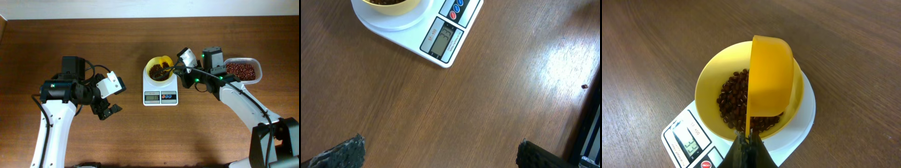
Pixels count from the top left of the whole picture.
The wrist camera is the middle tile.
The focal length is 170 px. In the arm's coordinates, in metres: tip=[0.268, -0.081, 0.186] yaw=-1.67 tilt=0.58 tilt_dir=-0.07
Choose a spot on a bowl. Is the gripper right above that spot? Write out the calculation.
Bowl: pixel (398, 10)
Going straight down, the gripper lands at: (444, 122)
Offset right in the image ≈ -0.071 m
Offset up in the image ≈ 0.168 m
Image right, in the arm's axes = (cos(yaw), sin(yaw)) = (cos(-1.67), sin(-1.67)) = (-0.099, -0.995)
Image up, in the arm's axes = (-sin(yaw), cos(yaw)) = (0.995, -0.099)
Move = offset right * image right + offset up * image up = -0.071 * (-0.099, -0.995) + 0.168 * (0.995, -0.099) = (0.174, 0.054) m
New position = tip + move = (0.268, -0.081) + (0.174, 0.054) = (0.442, -0.027) m
Distance to move = sqrt(0.174^2 + 0.054^2) = 0.182 m
Lined up (within 0.02 m)? 0.182 >= 0.02, so no
